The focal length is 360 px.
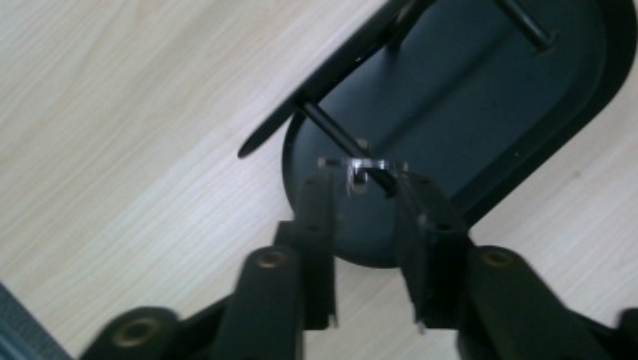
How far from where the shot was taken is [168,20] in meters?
0.289

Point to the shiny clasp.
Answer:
(363, 166)

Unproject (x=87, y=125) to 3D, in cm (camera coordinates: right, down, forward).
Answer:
(-18.5, -4.4, 29.3)

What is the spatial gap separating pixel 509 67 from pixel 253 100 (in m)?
0.206

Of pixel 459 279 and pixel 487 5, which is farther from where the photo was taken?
pixel 487 5

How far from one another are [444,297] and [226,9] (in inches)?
11.12

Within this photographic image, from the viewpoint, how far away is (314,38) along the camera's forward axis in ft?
0.942

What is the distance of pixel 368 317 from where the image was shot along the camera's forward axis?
0.291m

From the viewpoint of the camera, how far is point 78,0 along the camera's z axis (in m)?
0.290

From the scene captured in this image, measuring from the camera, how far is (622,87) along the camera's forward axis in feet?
0.923

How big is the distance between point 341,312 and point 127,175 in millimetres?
205

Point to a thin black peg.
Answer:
(344, 140)

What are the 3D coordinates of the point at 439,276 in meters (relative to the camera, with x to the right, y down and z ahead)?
(0.026, 0.021, 0.078)

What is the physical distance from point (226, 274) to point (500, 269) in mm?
259

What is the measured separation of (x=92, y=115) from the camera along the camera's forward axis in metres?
0.293

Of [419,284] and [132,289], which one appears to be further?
[132,289]

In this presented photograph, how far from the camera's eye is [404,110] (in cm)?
28.6

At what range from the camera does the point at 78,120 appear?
0.962 ft
